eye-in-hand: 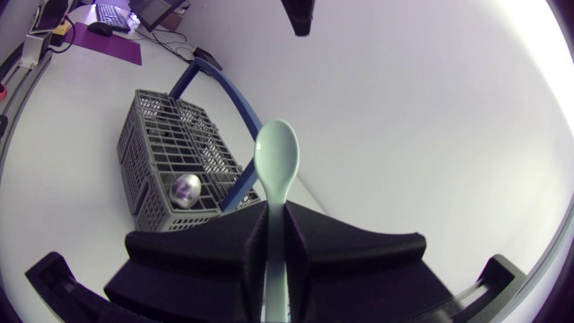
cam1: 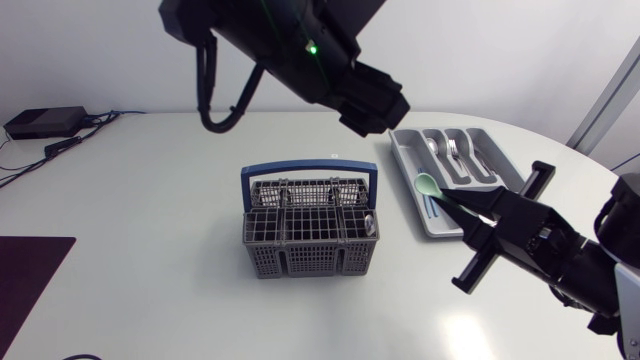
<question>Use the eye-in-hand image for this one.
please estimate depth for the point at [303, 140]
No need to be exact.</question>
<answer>I'd estimate 0.83 meters.</answer>
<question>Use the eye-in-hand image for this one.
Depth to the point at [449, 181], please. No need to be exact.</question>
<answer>Roughly 0.51 meters from the viewpoint.</answer>
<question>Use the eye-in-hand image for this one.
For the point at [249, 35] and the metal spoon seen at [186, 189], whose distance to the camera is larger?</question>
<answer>My answer is the point at [249, 35].</answer>
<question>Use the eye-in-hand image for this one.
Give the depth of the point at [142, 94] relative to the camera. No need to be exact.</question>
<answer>Close to 0.25 meters.</answer>
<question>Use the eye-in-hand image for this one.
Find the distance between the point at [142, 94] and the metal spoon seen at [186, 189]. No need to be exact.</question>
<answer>About 0.19 meters apart.</answer>
